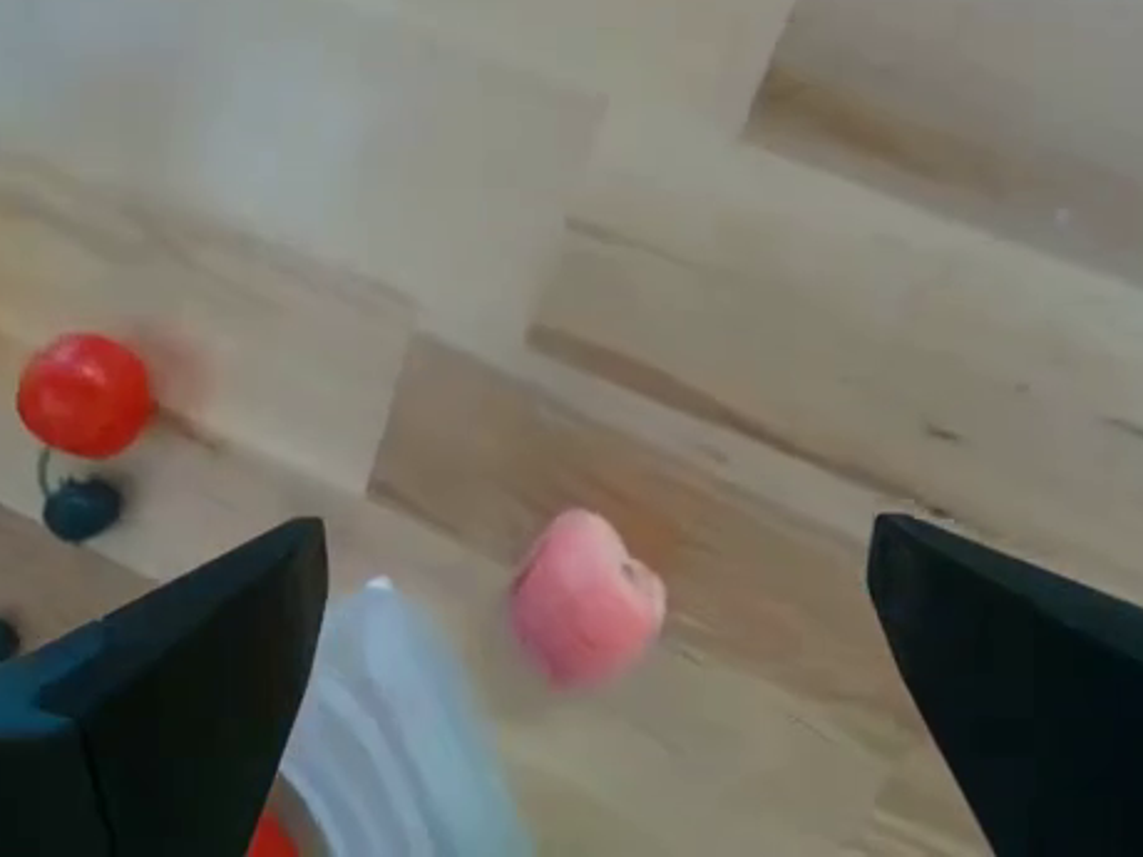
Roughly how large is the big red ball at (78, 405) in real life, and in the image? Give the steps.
Real span ≈ 2.4 cm
Edges: (52, 445), (120, 344)
Span in pixels = sqrt((120 - 52)^2 + (445 - 344)^2) = 122 px
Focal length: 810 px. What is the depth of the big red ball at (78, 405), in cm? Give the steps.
Depth = focal length * real span / span in pixels = 810 * 2.4 / 122 = 15.9 cm
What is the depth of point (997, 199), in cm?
12.4
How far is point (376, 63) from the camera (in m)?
0.143
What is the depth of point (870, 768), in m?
0.153
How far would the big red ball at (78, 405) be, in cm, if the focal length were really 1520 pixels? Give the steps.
Depth = focal length * real span / span in pixels = 1520 * 2.4 / 122 = 29.9 cm
